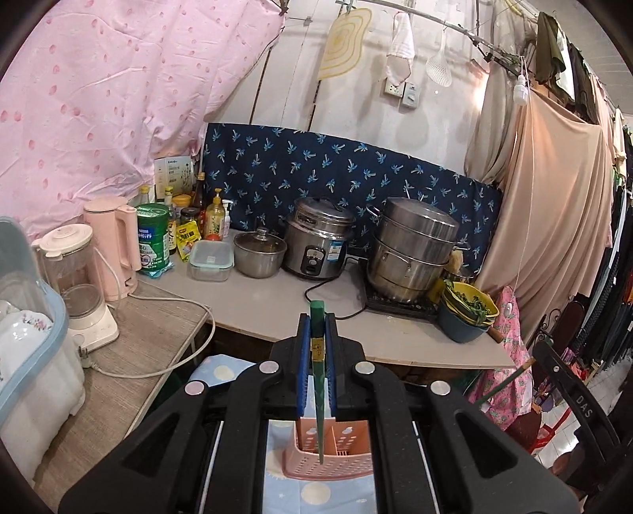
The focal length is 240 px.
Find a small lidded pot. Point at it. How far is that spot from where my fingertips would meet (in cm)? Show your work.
Where the fingertips would meet: at (317, 319), depth ≈ 13.1 cm
Small lidded pot: at (259, 248), depth ≈ 78.1 cm
Ahead = object depth − fingertip depth = 78.1 − 13.1 = 65.0 cm
Right of the fingertips ≈ -18.9 cm
Down from the fingertips ≈ -5.9 cm
Distance = √(ahead² + right² + down²) = √(65.0² + (-18.9)² + (-5.9)²) = 67.9 cm
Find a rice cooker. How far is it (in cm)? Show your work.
Position in the image: (316, 241)
Opposite edges: (285, 232), (347, 247)
Size in the image = √((347 − 285)² + (247 − 232)²) = 64 px
Actual size ≈ 22.8 cm
Distance = focal length × actual size ÷ size in the image = 240 × 22.8 ÷ 64 = 85.5 cm
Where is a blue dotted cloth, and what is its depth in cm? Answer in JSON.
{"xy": [222, 367], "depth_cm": 48.9}
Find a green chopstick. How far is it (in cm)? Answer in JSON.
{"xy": [318, 379], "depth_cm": 11.4}
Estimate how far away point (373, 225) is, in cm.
107.0
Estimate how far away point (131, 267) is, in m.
0.456
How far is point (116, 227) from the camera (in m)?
0.412
